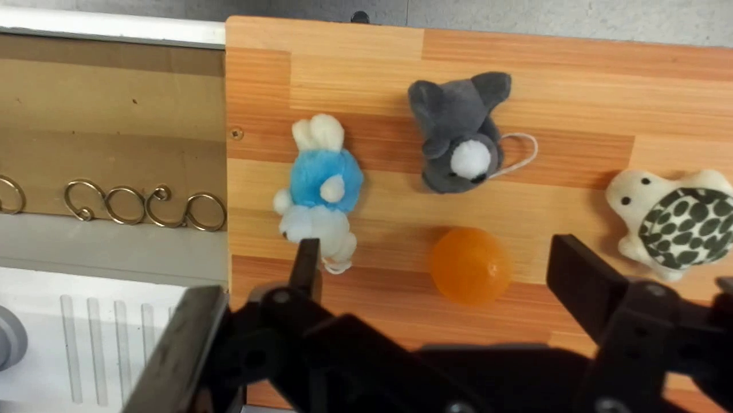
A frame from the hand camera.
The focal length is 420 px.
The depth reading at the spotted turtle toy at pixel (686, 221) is 21.0 cm.
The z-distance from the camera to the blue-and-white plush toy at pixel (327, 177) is 21.6 cm.
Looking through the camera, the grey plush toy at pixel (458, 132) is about 20.4 cm away.
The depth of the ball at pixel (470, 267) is 23.8 cm.
